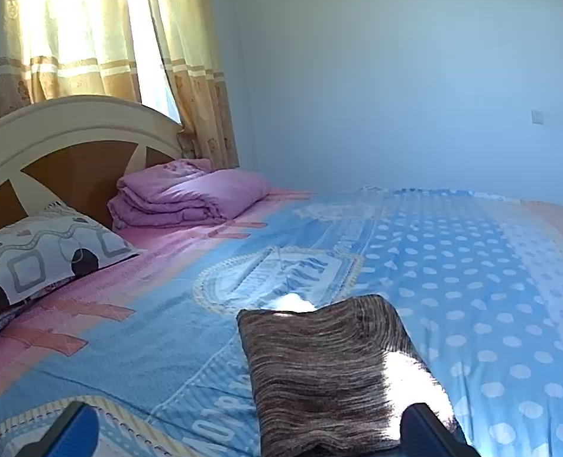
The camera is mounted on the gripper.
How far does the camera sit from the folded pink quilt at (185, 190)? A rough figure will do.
That's 120 centimeters.
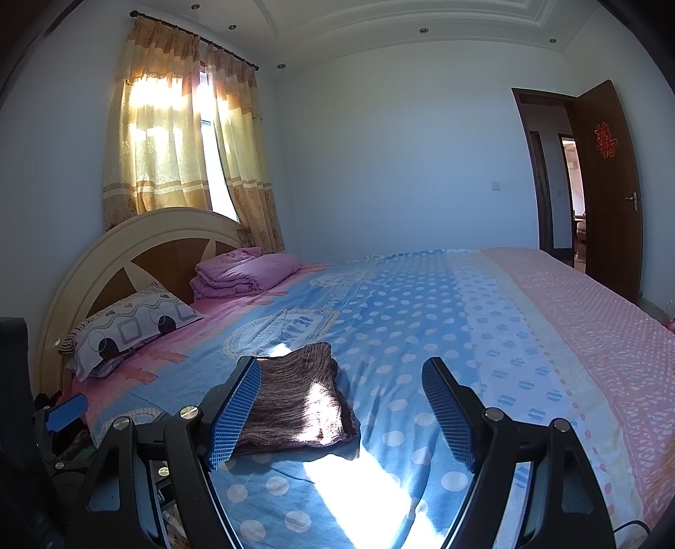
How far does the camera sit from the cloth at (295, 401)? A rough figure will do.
That's 37 centimeters.
